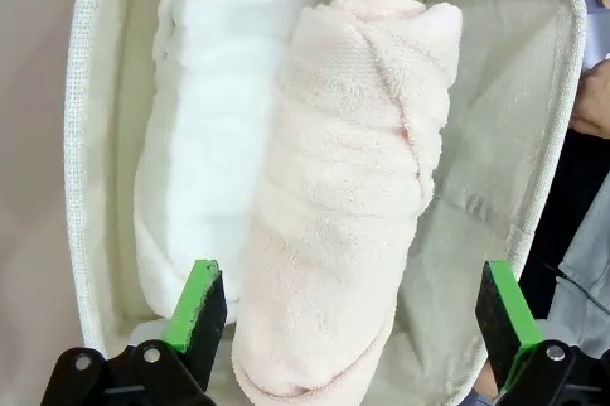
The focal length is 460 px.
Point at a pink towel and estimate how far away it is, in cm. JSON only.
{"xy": [343, 194], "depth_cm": 18.3}
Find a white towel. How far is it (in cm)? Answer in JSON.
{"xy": [235, 0], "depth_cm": 18.7}
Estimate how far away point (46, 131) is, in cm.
23.1
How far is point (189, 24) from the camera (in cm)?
18.8
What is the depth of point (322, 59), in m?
0.171
